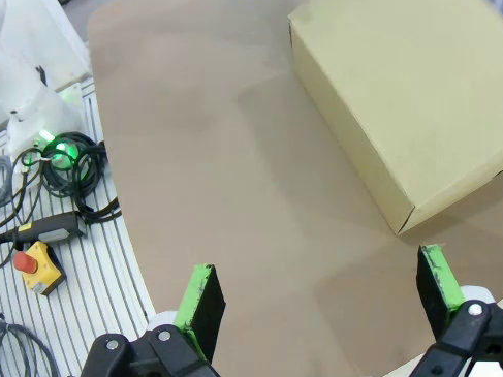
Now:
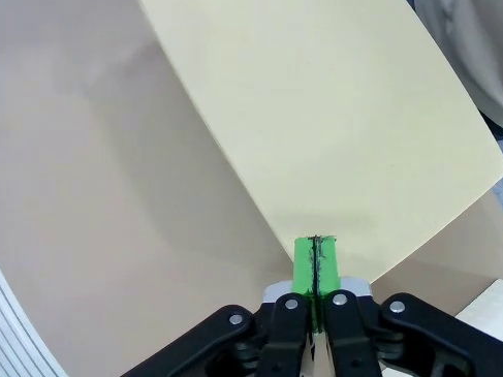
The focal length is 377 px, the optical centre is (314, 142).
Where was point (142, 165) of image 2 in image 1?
[286, 132]
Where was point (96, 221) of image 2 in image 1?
[234, 170]
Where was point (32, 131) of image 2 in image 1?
[188, 104]
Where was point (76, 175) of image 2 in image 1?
[225, 136]
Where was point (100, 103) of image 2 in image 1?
[257, 90]
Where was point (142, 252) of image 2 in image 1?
[271, 196]
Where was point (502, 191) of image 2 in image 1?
out of view
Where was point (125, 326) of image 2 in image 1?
[234, 260]
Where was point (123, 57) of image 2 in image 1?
[280, 62]
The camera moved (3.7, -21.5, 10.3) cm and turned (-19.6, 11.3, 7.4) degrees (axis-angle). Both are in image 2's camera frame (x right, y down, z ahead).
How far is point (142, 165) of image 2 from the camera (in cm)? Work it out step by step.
In image 1: (286, 132)
Lens distortion: too large to triangulate
Depth ~ 40.9 cm
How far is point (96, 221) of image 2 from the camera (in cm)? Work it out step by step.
In image 1: (234, 170)
Lens distortion: too large to triangulate
Depth ~ 40.2 cm
